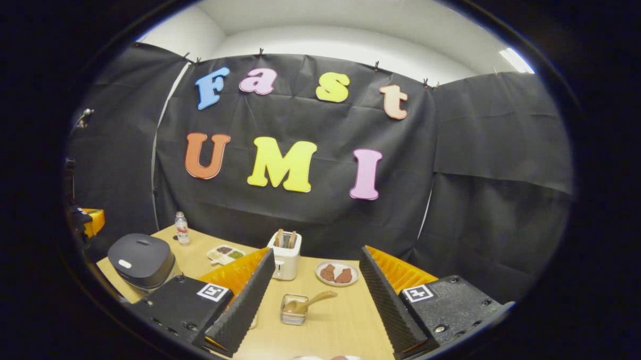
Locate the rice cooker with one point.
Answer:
[141, 258]

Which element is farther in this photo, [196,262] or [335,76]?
[335,76]

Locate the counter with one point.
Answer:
[342, 321]

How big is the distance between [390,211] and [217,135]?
116.7 cm

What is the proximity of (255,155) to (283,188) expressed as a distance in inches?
10.58

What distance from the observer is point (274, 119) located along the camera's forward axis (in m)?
0.924

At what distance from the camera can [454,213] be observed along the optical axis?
2.356ft

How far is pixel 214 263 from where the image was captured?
568mm

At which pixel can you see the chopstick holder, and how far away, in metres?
(293,310), 0.339 metres

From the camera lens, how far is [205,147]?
0.879 meters

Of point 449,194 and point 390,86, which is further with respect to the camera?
point 390,86

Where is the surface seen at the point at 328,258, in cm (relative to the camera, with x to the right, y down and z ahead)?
(4.8, 53.1, 93.2)

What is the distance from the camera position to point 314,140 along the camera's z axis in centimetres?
95.5

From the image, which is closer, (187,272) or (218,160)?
(187,272)

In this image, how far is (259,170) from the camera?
92.5 cm

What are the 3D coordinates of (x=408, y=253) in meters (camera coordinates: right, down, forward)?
(0.586, 0.551, 0.942)

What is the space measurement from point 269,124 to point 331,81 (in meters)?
0.516

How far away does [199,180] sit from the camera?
87.5cm

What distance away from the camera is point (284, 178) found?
0.947 meters

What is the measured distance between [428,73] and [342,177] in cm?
135.5
